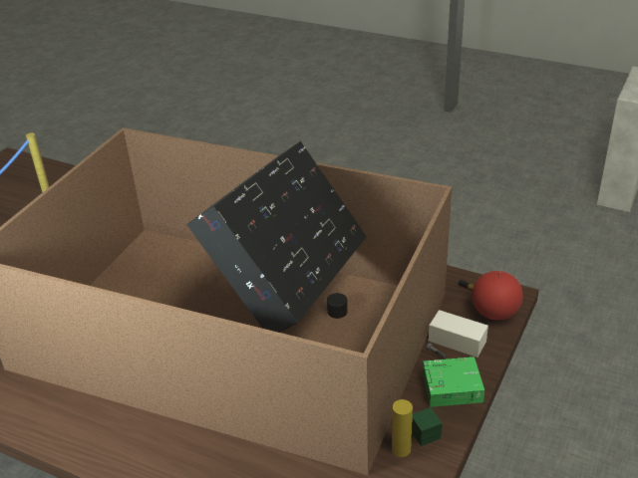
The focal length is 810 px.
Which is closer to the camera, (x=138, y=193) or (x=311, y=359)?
(x=311, y=359)

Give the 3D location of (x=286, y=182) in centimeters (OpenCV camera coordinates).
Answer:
(-4.9, -8.5, 123.5)

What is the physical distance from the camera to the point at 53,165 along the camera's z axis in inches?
70.55

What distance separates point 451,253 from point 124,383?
168.9 centimetres

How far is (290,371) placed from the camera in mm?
1032

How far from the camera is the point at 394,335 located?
1079mm

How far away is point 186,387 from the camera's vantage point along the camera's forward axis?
1.136 metres

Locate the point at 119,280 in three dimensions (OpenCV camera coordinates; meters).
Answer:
(-0.353, 0.073, 1.454)

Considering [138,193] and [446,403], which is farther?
[138,193]

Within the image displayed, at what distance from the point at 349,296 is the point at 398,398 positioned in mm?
255

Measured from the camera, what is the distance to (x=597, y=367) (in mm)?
2251

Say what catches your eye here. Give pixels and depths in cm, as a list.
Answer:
- cylinder [402, 427]: 107.9 cm
- box [453, 381]: 118.7 cm
- block [458, 333]: 125.7 cm

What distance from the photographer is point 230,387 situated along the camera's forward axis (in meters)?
1.098

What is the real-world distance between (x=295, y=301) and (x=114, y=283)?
468 mm

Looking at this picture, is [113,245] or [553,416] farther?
[553,416]

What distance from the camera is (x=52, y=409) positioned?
1217 mm

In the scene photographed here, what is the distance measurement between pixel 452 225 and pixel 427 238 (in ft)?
5.598

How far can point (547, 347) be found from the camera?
2.327 m
